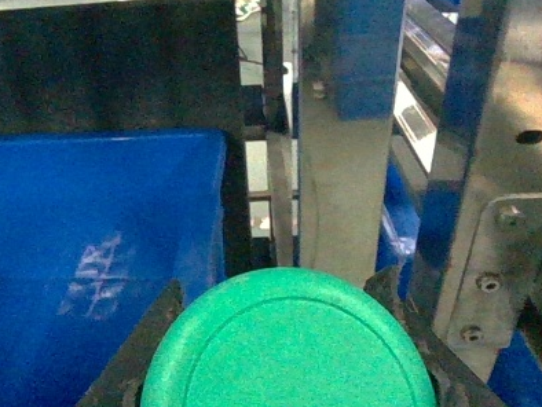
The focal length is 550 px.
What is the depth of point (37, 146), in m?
0.49
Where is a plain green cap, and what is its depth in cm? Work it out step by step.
Location: (286, 381)
Edges: (146, 379), (428, 379)
Span in the image = 428 − 146 = 282 px
True span ≈ 3.7 cm
Distance from the camera = focal length × true span ÷ span in the image = 550 × 3.7 ÷ 282 = 7.2 cm
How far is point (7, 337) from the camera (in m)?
0.52
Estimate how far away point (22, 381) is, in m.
0.48
